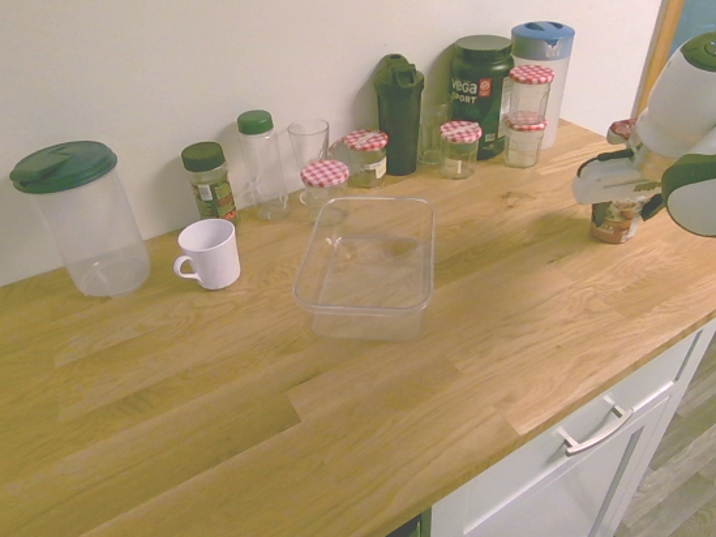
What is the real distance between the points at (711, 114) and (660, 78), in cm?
6.5
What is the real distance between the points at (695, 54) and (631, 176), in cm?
19.2
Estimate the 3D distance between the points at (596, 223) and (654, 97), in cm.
26.4
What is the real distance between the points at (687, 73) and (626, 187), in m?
0.204
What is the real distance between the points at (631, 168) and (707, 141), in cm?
14.3
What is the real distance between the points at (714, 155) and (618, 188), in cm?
21.3
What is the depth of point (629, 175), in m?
0.678
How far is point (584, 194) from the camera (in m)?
0.711
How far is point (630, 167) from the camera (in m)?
0.667
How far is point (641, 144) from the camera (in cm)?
63.0
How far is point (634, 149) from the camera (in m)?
0.647
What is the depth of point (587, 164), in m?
0.673
